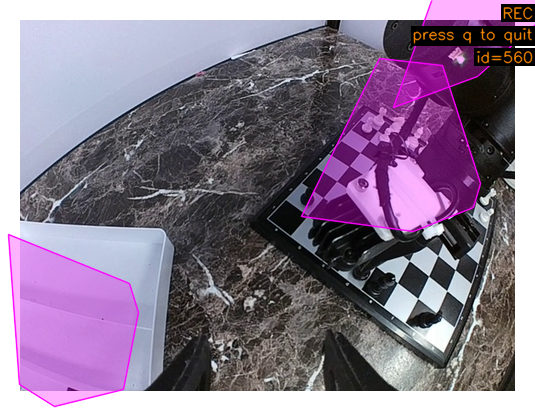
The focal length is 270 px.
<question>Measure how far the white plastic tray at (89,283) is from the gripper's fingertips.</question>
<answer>approximately 269 mm</answer>
